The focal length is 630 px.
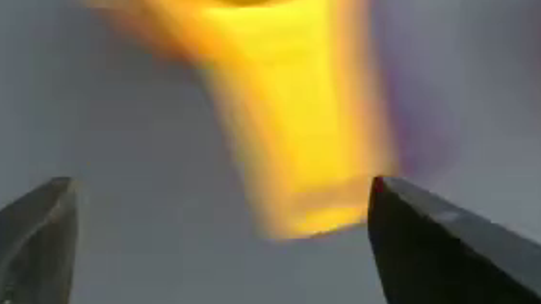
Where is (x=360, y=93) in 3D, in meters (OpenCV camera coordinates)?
(0.033, -0.022, 0.241)

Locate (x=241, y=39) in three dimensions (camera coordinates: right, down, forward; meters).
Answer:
(-0.009, -0.032, 0.176)

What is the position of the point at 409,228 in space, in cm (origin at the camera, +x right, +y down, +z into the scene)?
(1.9, 1.1, 9.4)

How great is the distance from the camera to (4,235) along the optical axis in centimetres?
7.8

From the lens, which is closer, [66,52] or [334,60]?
[334,60]

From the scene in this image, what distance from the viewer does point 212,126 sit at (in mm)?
230

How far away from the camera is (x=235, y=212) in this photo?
0.752 ft

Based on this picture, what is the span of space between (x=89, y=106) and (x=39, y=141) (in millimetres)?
22

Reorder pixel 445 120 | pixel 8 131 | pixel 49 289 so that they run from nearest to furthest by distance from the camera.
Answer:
pixel 49 289 < pixel 8 131 < pixel 445 120

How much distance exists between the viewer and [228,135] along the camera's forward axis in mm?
231

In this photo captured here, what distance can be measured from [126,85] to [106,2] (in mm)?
32

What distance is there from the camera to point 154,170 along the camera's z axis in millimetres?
225

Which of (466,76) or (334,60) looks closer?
(334,60)

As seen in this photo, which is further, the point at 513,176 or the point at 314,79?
the point at 513,176

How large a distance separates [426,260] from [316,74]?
0.337 feet

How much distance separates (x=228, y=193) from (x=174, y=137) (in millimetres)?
28

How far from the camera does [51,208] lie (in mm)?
88

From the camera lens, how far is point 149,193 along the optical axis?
22.4 cm

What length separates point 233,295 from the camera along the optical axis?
8.93 inches

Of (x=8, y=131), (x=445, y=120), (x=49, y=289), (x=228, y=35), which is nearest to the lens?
(x=49, y=289)

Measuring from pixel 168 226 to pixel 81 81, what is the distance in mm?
62

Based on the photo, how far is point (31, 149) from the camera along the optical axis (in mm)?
218

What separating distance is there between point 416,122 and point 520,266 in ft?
0.559
